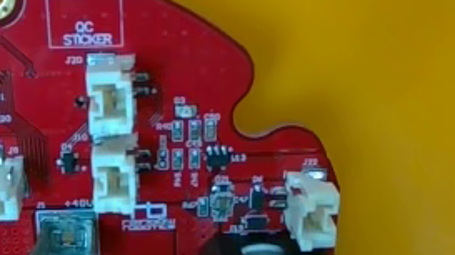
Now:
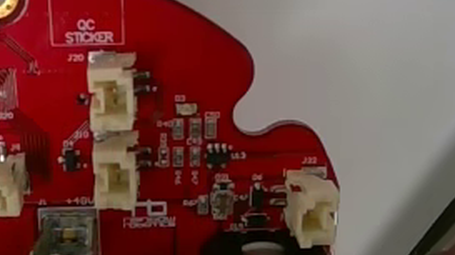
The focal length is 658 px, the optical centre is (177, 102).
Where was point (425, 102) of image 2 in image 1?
out of view
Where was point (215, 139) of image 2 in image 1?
moved
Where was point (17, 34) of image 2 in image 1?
moved
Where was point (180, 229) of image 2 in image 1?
moved
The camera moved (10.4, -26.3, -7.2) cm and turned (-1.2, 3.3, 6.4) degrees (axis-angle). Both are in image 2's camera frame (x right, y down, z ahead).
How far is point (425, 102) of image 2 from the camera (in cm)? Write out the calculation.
In image 1: out of view, so can't triangulate
Depth ≈ 12.8 cm
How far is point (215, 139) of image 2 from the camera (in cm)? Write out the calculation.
In image 1: it moved, so can't triangulate
Depth ≈ 9.1 cm
